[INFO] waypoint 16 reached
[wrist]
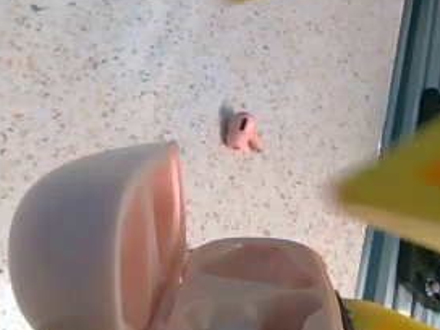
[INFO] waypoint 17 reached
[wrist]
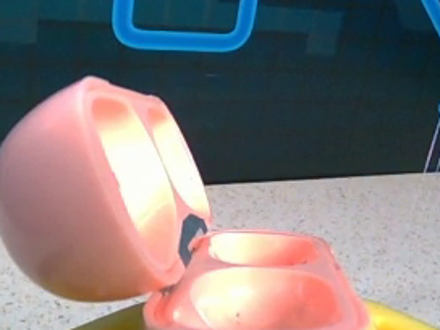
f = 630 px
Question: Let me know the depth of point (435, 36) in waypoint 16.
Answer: About 63.0cm.

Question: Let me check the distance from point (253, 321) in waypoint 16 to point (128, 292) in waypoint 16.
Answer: About 1.7cm.

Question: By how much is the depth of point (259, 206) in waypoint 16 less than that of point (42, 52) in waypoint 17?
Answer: 15.4cm.

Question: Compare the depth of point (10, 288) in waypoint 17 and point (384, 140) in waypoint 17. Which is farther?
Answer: Point (384, 140) in waypoint 17.

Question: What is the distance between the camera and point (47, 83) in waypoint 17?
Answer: About 54.4cm.

